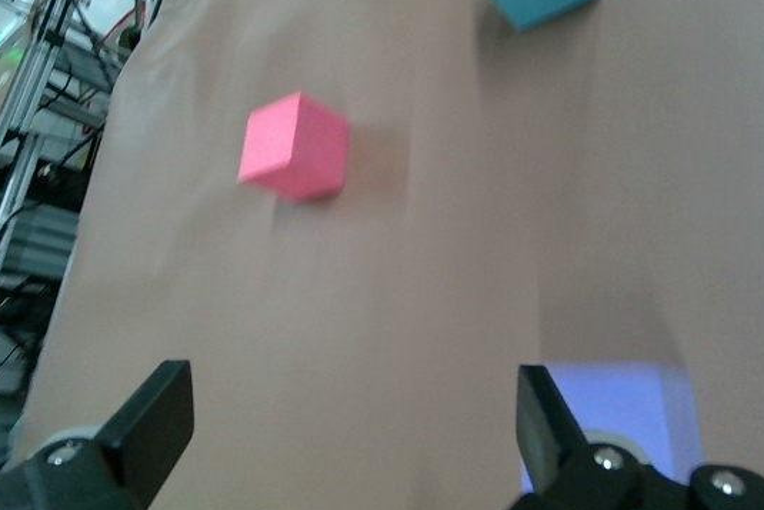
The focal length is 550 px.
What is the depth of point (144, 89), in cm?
74.5
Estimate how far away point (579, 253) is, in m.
0.31
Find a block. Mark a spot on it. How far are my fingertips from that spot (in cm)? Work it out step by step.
Where the fingertips would meet: at (359, 376), depth ≈ 16.4 cm
Block: at (296, 143), depth ≈ 39.8 cm
Ahead = object depth − fingertip depth = 39.8 − 16.4 = 23.4 cm
Right of the fingertips ≈ -6.1 cm
Down from the fingertips ≈ -8.2 cm
Straight-line distance = √(ahead² + right² + down²) = √(23.4² + (-6.1)² + (-8.2)²) = 25.5 cm
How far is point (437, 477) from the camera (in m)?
0.31
